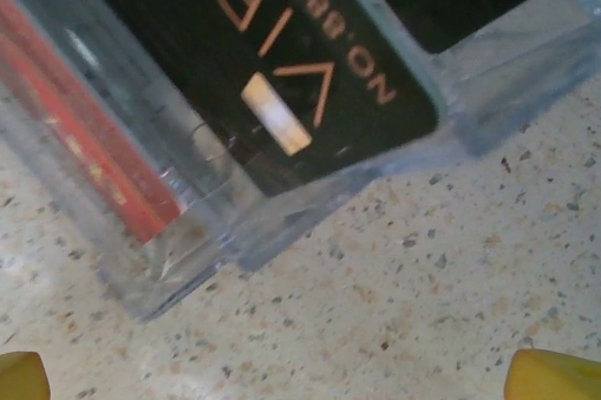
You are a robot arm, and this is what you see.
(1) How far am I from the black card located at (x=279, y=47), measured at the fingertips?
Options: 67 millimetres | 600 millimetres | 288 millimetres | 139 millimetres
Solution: 67 millimetres
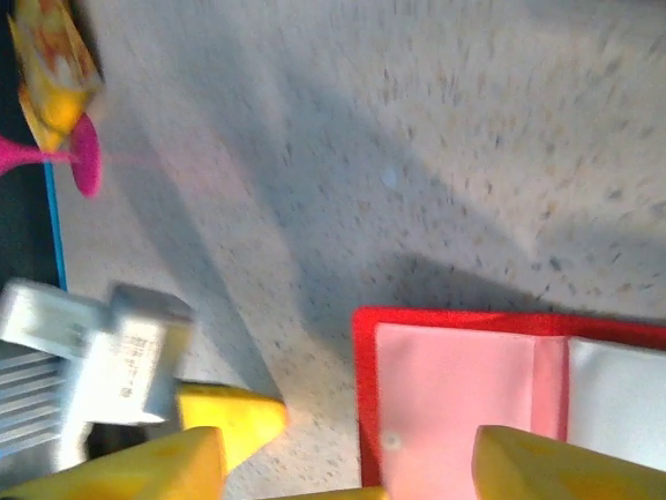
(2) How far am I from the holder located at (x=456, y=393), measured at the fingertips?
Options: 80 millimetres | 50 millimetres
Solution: 80 millimetres
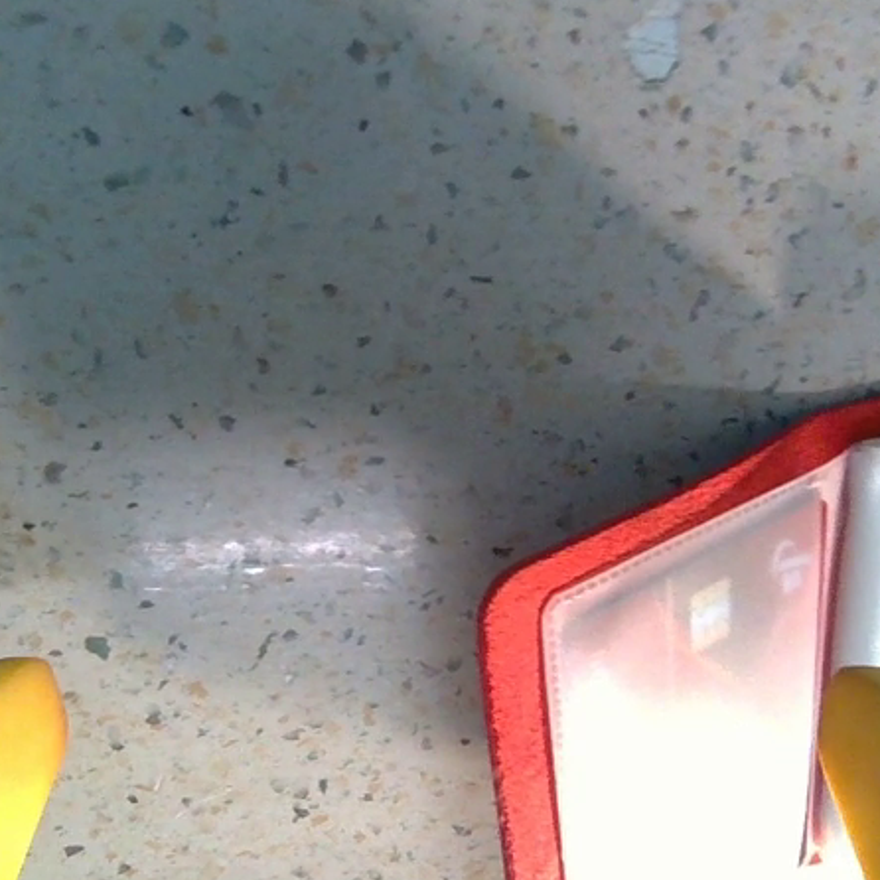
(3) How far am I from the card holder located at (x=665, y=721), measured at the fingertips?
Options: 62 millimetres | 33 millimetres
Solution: 62 millimetres
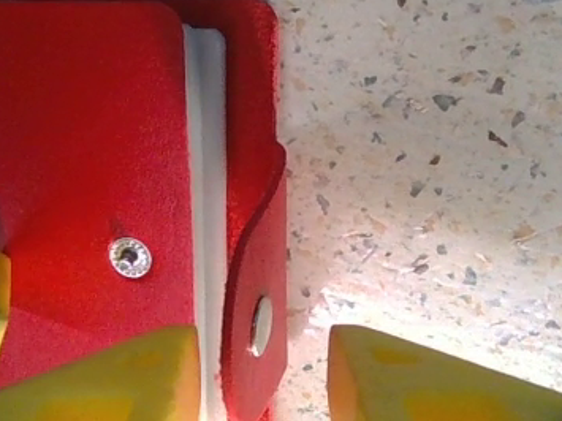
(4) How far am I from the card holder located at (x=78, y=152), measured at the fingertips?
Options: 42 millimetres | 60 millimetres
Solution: 60 millimetres
